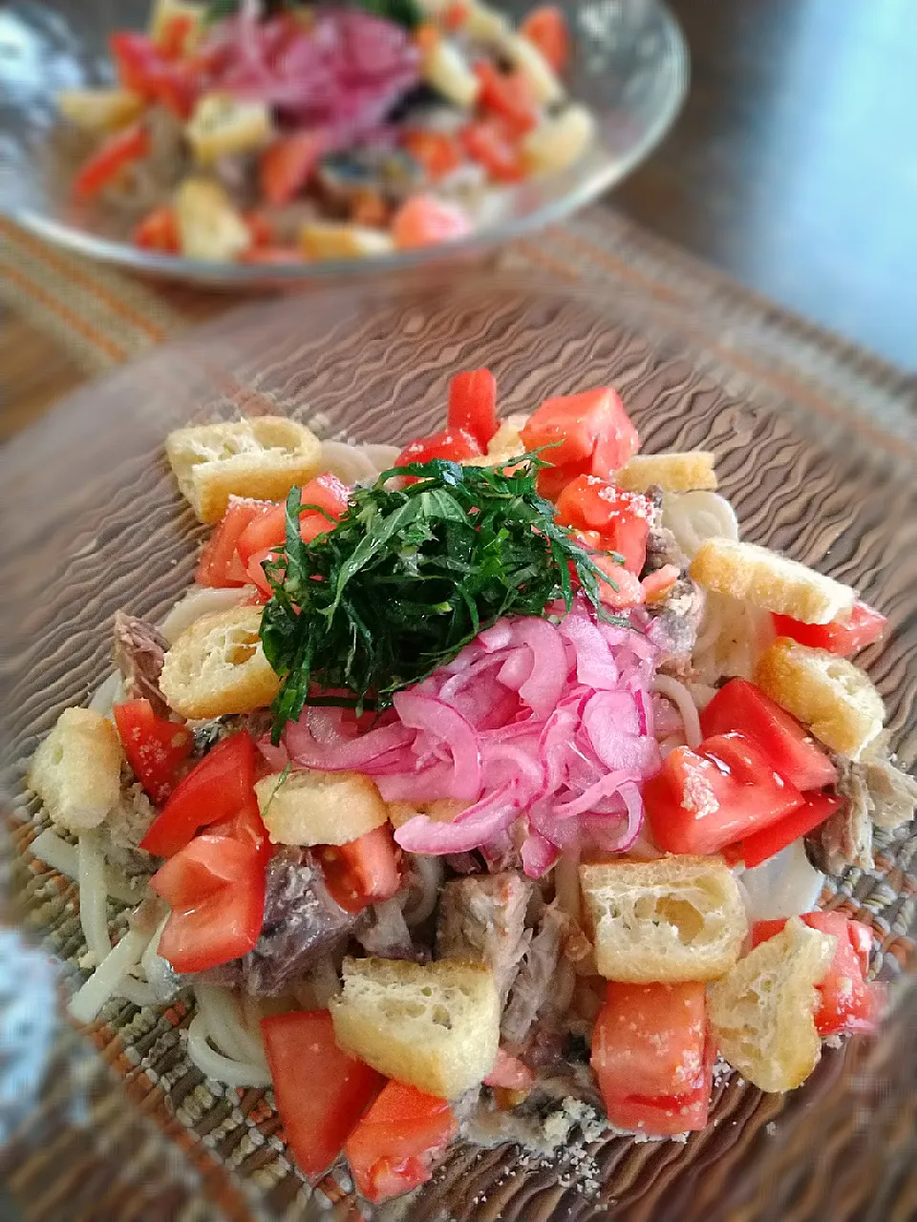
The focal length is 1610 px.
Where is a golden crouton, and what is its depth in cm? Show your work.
Position in the image: (823, 694)
Opposite edges: (765, 650), (877, 736)
Span in pixels = √((877 - 765)² + (736 - 650)²) = 141 px
Real span ≈ 2.5 cm
Depth = focal length · real span / span in pixels = 1610 · 2.5 / 141 = 28.5 cm
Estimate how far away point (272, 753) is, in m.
0.276
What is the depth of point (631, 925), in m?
0.267
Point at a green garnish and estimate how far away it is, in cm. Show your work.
Position in the image: (413, 580)
Opposite edges: (266, 654), (551, 512)
Span in pixels = √((551 - 266)² + (654 - 512)²) = 318 px
Real span ≈ 5.4 cm
Depth = focal length · real span / span in pixels = 1610 · 5.4 / 318 = 27.3 cm
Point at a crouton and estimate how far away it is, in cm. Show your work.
Position in the image: (773, 1007)
Opposite edges: (751, 1082), (798, 917)
Span in pixels = √((798 - 751)² + (1082 - 917)²) = 172 px
Real span ≈ 2.8 cm
Depth = focal length · real span / span in pixels = 1610 · 2.8 / 172 = 26.2 cm
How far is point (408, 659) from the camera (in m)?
0.273
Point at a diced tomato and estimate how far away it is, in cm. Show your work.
Position in the image: (315, 1085)
Opposite edges: (297, 1011), (332, 1161)
Span in pixels = √((332 - 297)² + (1161 - 1011)²) = 154 px
Real span ≈ 2.6 cm
Depth = focal length · real span / span in pixels = 1610 · 2.6 / 154 = 27.2 cm
